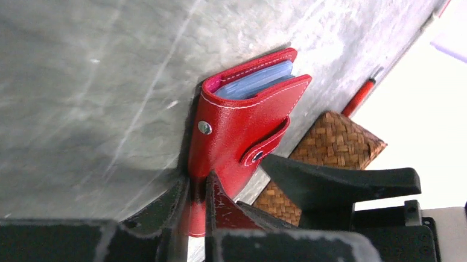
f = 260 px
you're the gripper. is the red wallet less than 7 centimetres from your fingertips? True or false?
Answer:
True
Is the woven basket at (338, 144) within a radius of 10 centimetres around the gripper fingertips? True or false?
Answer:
False
